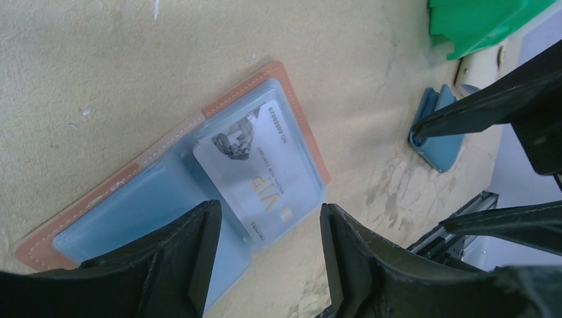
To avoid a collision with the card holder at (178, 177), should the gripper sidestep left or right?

right

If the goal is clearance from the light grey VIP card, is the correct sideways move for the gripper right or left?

right

